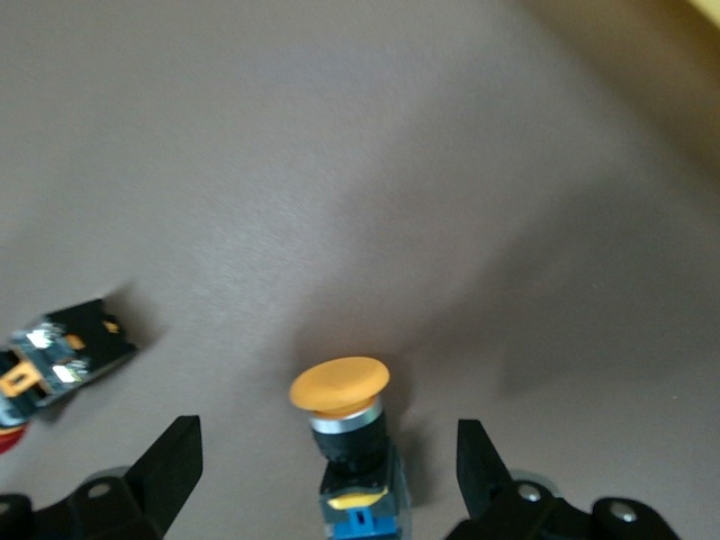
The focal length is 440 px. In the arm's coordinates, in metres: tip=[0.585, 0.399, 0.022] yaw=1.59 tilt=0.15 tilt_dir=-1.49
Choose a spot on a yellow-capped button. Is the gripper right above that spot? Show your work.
Yellow-capped button: pixel (340, 388)
Spot straight below the gripper: (334, 430)
Offset right in the picture ≈ 0.002 m
Offset up in the picture ≈ 0.016 m
Picture right, in the arm's axes = (cos(yaw), sin(yaw)) = (cos(1.59), sin(1.59)) = (-0.019, 1.000)
Picture up, in the arm's axes = (-sin(yaw), cos(yaw)) = (-1.000, -0.019)
Move = offset right × picture right + offset up × picture up = 0.002 × (-0.019, 1.000) + 0.016 × (-1.000, -0.019) = (-0.016, 0.002) m
New position = tip + move = (0.585, 0.399) + (-0.016, 0.002) = (0.569, 0.401) m
Length of the move = √((-0.016)² + 0.002²) = 0.016 m
Lined up (within 0.02 m)? 0.016 < 0.02, so yes
